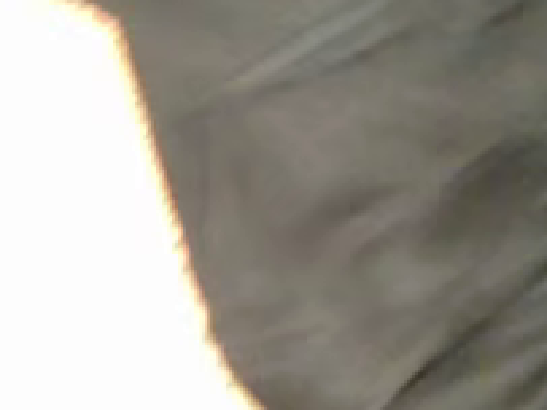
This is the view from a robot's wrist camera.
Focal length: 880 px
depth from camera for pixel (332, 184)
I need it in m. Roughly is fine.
0.29 metres
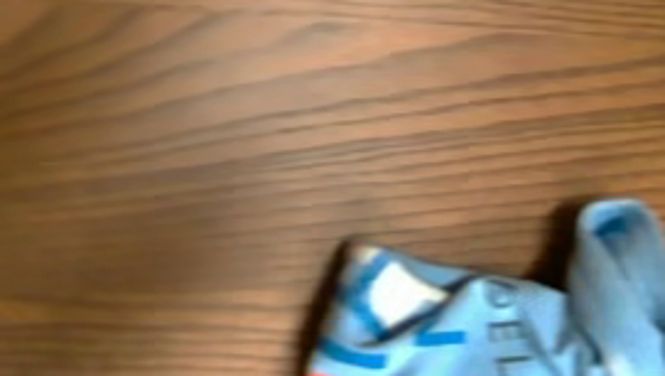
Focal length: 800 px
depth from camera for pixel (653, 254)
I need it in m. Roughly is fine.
0.35 metres
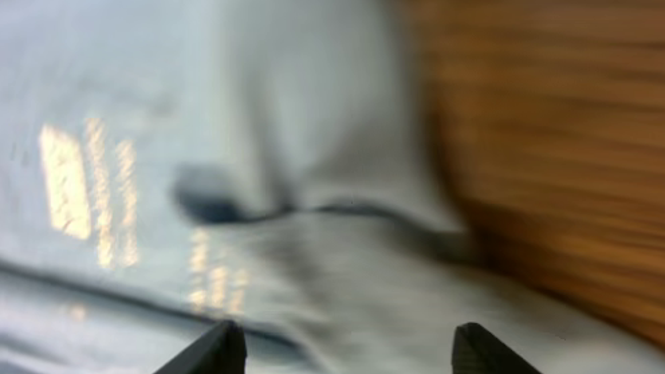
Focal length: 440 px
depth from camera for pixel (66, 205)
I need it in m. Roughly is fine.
0.17 metres
